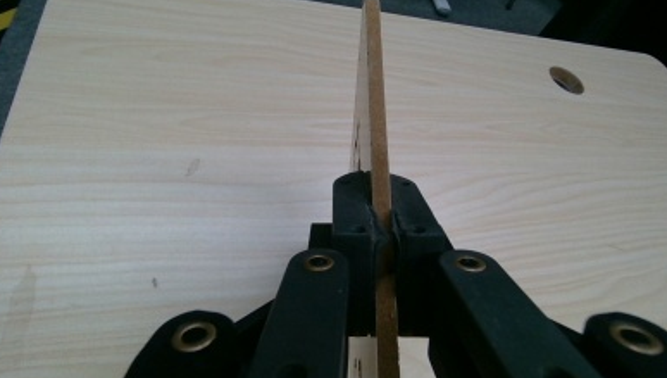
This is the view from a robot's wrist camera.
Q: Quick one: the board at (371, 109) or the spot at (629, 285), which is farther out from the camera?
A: spot at (629, 285)
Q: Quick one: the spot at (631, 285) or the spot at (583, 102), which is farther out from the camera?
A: spot at (583, 102)
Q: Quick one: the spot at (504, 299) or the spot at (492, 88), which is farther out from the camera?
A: spot at (492, 88)
